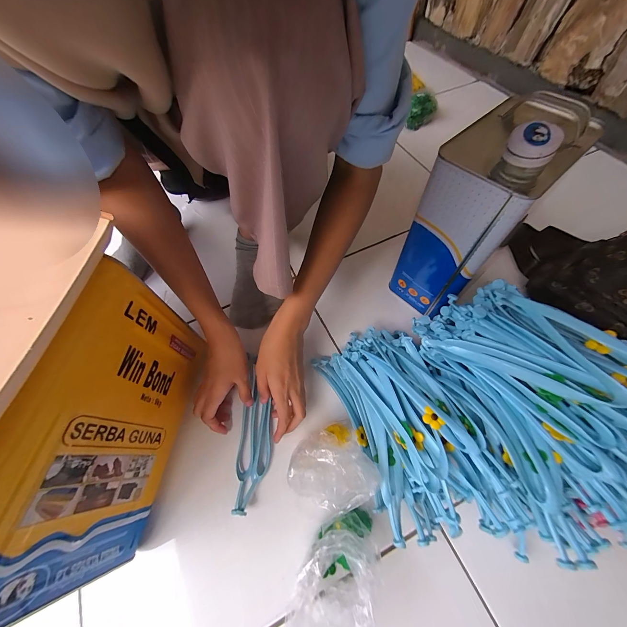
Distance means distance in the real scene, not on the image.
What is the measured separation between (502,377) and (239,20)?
0.35m

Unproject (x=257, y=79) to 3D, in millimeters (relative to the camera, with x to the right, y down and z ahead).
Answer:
(-31, -129, 148)

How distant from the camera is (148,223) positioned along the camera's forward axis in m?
0.29

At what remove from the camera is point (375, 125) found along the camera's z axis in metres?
0.24

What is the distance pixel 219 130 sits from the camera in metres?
0.19

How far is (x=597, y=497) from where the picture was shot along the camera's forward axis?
23.2 centimetres

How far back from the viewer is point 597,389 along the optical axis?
0.22 metres

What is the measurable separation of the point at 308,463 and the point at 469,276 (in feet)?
0.96

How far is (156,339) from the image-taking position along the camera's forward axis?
0.30m

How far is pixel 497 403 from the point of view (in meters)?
0.28

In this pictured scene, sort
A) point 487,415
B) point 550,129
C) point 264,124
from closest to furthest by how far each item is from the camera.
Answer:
point 264,124
point 550,129
point 487,415

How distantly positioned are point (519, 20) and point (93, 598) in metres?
1.33

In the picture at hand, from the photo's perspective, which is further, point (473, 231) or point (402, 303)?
point (402, 303)

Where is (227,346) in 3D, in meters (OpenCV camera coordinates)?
(-0.108, 0.042, 0.339)

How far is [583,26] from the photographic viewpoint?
1.852 ft

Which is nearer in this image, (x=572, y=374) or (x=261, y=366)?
(x=572, y=374)

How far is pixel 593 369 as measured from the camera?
0.23m

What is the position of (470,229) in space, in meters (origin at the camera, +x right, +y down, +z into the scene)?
(0.170, -0.091, 0.290)

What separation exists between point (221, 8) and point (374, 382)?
1.100ft

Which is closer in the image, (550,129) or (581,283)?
(550,129)

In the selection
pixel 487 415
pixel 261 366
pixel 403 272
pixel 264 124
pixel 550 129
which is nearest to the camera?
pixel 264 124

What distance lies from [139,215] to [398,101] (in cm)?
27.7

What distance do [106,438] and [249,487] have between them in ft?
0.59
